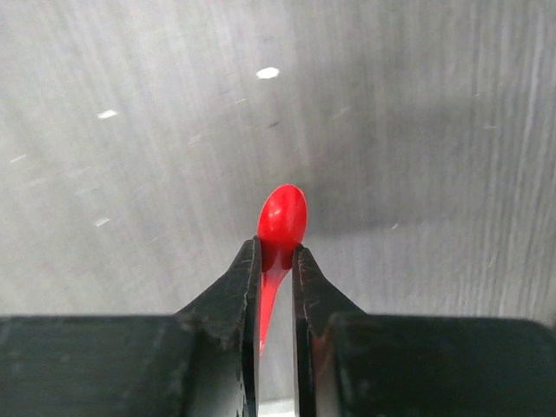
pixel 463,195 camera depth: 6.0 in
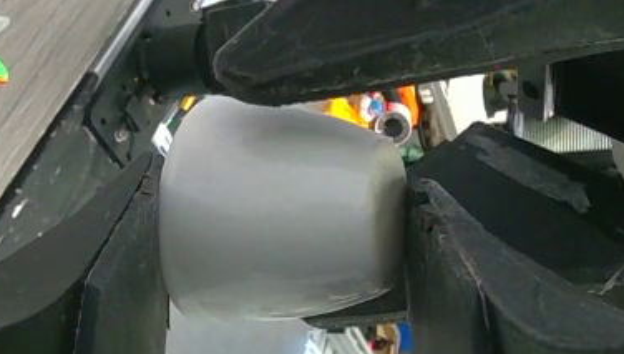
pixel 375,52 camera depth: 4.5 in
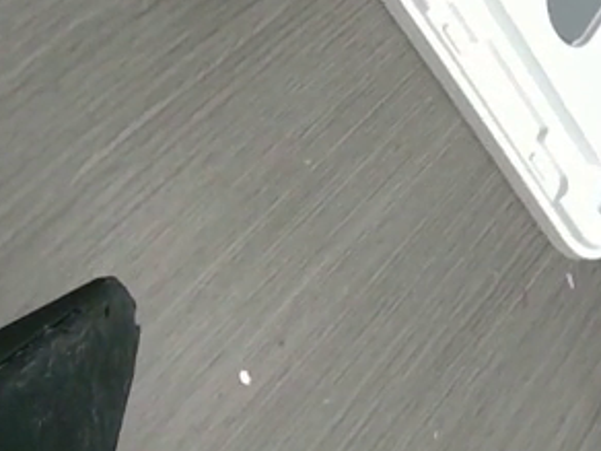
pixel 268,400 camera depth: 12.8 in
